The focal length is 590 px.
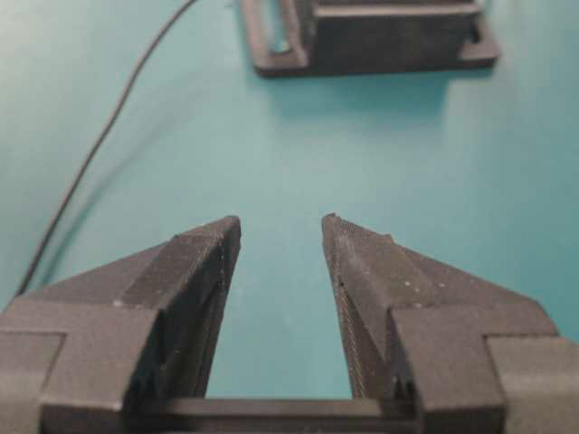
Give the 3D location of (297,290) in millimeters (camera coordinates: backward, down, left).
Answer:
(-289, 32, -5)

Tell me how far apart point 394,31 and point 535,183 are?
124 millimetres

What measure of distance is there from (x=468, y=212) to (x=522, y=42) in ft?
0.45

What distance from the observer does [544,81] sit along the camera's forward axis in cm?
37.4

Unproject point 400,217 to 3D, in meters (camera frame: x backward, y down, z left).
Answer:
(-0.321, -0.005, -0.062)

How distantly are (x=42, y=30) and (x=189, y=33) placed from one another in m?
0.09

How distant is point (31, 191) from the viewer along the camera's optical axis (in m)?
0.30

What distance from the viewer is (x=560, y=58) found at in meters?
0.38

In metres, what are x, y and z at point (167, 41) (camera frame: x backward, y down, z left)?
(-0.371, -0.117, 0.075)

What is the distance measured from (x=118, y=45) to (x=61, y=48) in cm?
3.5

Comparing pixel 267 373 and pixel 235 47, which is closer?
pixel 267 373

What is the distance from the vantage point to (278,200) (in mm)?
312

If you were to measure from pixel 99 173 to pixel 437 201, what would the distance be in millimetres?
185

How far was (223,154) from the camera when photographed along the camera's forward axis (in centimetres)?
32.6

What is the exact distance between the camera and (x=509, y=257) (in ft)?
1.07

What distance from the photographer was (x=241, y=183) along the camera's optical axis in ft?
1.04

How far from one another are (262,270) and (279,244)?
17 millimetres

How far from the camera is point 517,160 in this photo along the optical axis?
35.5 cm

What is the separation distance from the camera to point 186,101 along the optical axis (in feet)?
1.13
